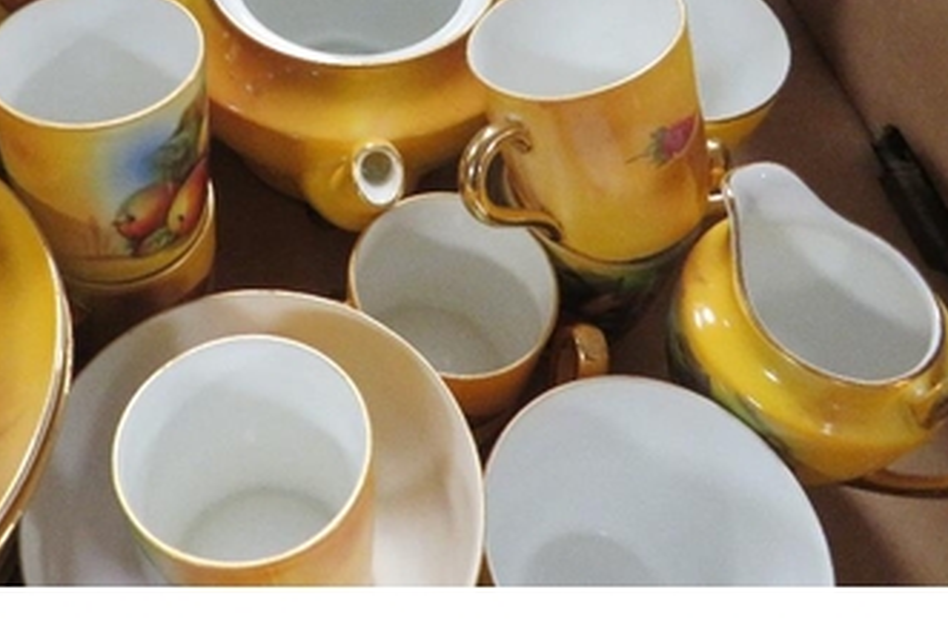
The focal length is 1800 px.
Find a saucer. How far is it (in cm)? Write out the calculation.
Pixel: (399, 428)
Opposite edges: (55, 451), (468, 439)
Size in the image = √((468 - 55)² + (451 - 439)²) = 413 px
Physical size ≈ 10.9 cm
Distance from the camera = focal length × physical size / size in the image = 1800 × 10.9 / 413 = 47.5 cm
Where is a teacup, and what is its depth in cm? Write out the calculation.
Pixel: (642, 496)
Opposite edges: (485, 473), (817, 519)
Size in the image = √((817 - 485)² + (519 - 473)²) = 335 px
Physical size ≈ 9.1 cm
Distance from the camera = focal length × physical size / size in the image = 1800 × 9.1 / 335 = 48.9 cm
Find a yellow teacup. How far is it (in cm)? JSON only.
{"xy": [104, 127], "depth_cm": 44.4}
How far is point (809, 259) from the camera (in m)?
0.51
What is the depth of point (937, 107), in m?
0.57
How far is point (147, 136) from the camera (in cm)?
45.2
